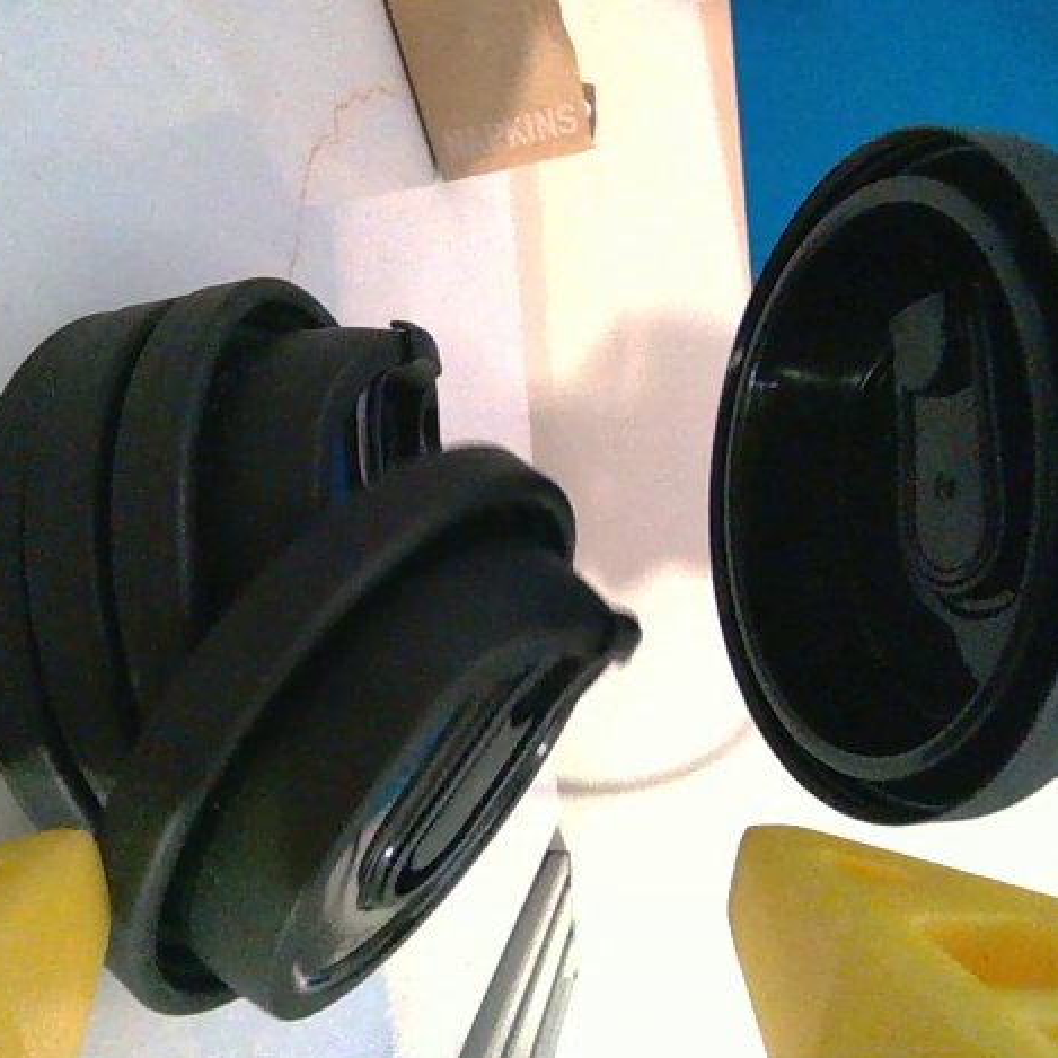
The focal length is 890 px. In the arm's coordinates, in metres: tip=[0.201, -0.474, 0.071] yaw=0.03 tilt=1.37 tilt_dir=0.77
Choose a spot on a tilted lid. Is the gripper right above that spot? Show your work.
Tilted lid: at (357, 745)
Going straight down, the gripper lands at: (368, 869)
Gap right in the picture ≈ -0.009 m
Gap up in the picture ≈ 0.013 m
Picture right, in the arm's axes = (cos(yaw), sin(yaw)) = (cos(0.03), sin(0.03)) = (1.000, 0.030)
Picture up, in the arm's axes = (-sin(yaw), cos(yaw)) = (-0.030, 1.000)
Move = gap right * picture right + gap up * picture up = -0.009 * (1.000, 0.030) + 0.013 * (-0.030, 1.000) = (-0.009, 0.013) m
Goal = tip + move = (0.201, -0.474) + (-0.009, 0.013) = (0.192, -0.461) m
Distance to move = sqrt((-0.009)^2 + 0.013^2) = 0.016 m
Lined up (within 0.02 m)? 0.016 < 0.02, so yes
